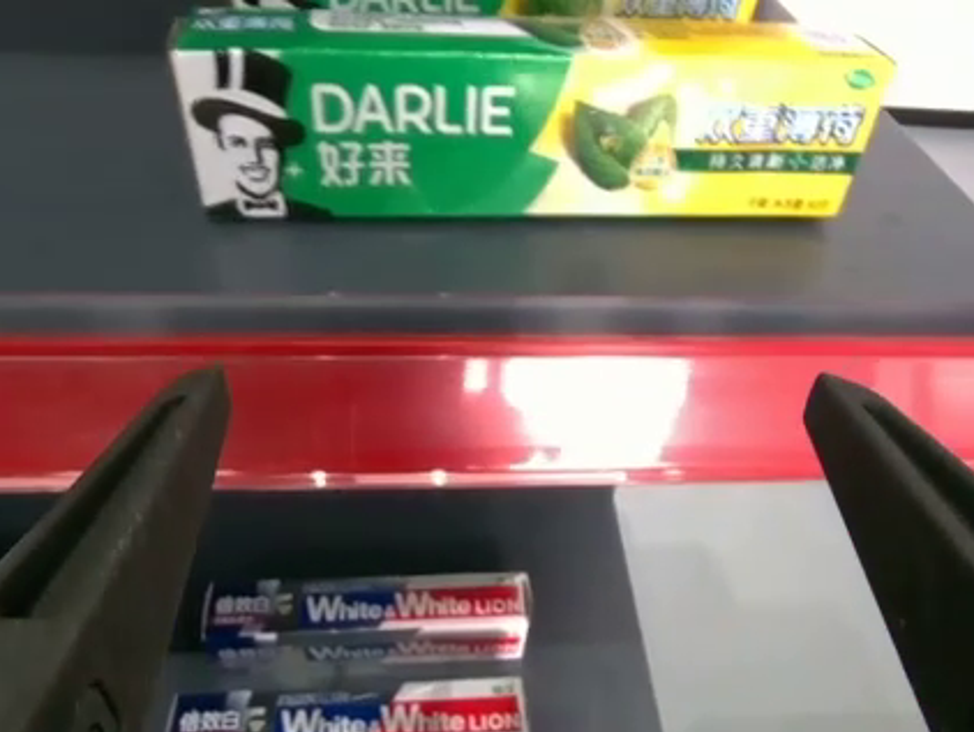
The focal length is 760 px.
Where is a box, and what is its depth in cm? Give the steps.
Pixel: (372, 116)
Edge pixels: (185, 114), (878, 114)
Size in the image = 878 − 185 = 693 px
Physical size ≈ 19.3 cm
Depth = focal length × physical size / size in the image = 760 × 19.3 / 693 = 21.2 cm
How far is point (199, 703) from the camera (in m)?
0.484
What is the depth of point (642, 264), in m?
0.214
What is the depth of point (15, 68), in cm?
28.6
